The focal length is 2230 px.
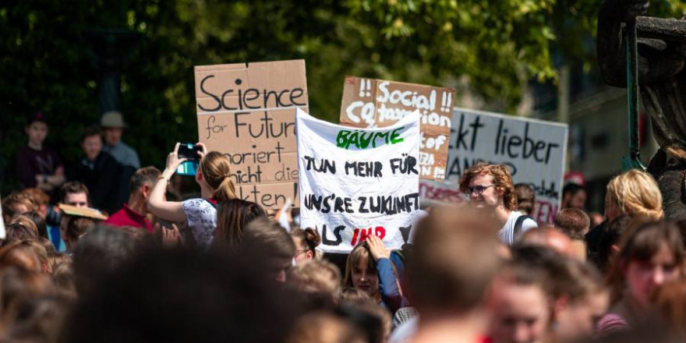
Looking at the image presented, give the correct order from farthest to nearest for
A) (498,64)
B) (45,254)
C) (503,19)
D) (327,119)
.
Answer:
(327,119), (498,64), (503,19), (45,254)

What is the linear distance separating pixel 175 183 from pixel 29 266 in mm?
12687

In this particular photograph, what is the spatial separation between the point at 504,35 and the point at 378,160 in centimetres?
1384

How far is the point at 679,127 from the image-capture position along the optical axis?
15052 millimetres

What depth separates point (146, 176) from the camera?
1514 cm

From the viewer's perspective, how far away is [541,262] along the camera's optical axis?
7.46 meters

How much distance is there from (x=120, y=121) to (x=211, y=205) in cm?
806

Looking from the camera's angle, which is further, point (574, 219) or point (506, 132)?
point (506, 132)

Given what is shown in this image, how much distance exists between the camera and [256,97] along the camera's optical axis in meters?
17.3

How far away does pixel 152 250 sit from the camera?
5075 millimetres

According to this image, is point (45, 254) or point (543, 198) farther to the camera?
point (543, 198)

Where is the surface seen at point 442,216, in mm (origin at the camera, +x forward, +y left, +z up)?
(5891, -263, -119)

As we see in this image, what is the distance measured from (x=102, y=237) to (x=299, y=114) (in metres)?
6.49

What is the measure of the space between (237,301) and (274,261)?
464 centimetres

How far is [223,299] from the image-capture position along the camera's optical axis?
4.73 m

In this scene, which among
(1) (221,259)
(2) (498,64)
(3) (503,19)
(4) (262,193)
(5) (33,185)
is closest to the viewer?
(1) (221,259)

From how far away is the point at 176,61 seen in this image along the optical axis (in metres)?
28.4

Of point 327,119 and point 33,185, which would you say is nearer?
point 33,185

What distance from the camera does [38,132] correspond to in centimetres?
2060

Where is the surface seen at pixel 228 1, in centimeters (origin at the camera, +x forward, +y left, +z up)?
(3096, 159, 237)

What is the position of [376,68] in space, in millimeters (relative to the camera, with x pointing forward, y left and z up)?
(34079, -507, 1582)

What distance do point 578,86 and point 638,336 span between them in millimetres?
75342

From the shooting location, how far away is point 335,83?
4404 centimetres
